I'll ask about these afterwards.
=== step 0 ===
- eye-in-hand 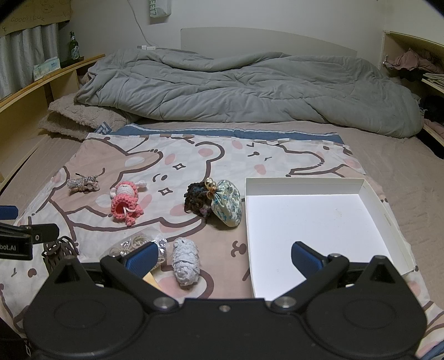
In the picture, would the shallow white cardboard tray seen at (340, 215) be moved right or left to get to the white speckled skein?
left
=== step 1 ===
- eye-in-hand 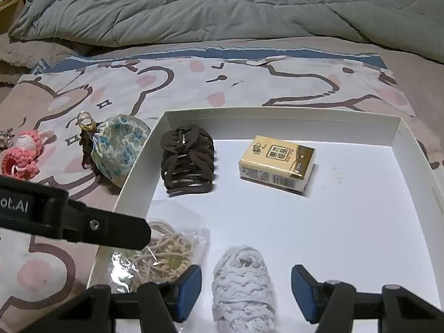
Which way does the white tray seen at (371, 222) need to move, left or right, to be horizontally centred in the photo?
left
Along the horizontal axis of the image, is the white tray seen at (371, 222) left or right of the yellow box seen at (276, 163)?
right
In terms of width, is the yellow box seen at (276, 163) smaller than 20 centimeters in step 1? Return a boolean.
true
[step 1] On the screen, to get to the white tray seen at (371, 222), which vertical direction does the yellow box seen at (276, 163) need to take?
down
